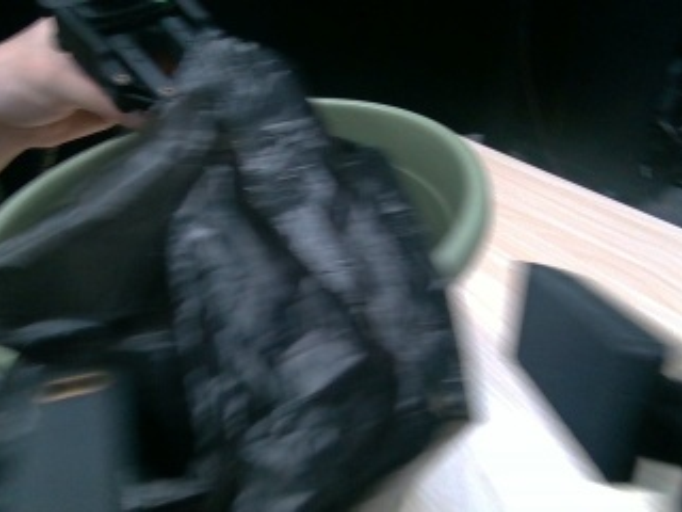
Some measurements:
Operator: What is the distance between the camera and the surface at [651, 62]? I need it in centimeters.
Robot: 133
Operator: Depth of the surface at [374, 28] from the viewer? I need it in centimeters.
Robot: 131
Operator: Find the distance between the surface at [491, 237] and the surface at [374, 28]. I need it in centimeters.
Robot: 103
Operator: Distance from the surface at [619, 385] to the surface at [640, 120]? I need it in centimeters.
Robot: 168
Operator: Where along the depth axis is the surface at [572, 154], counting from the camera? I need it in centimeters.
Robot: 160
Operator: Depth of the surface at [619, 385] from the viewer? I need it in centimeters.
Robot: 7
